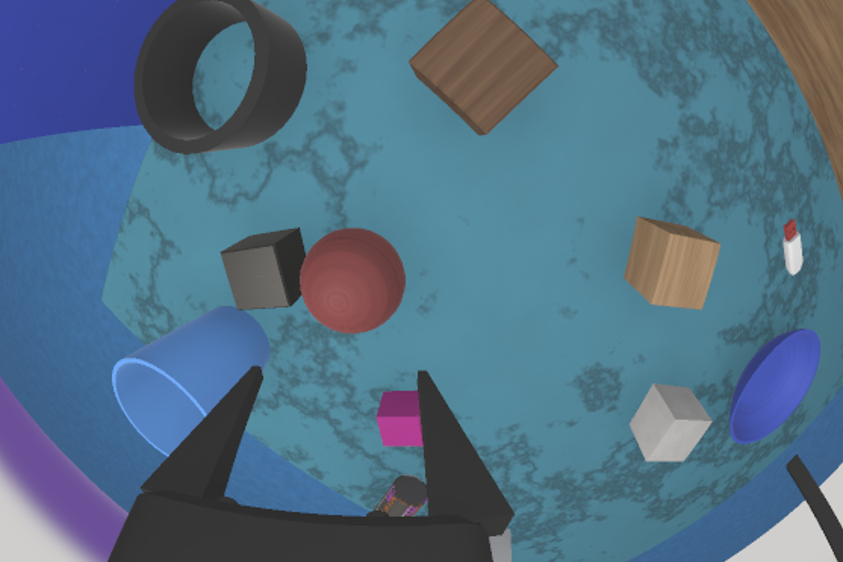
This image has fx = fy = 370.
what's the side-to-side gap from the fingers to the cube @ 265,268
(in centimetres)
left by 4.7
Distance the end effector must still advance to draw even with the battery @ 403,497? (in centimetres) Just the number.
4.9
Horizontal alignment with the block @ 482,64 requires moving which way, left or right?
right
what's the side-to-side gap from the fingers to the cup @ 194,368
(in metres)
left by 0.085
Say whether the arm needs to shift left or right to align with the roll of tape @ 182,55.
left
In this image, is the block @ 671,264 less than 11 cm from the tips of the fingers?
No
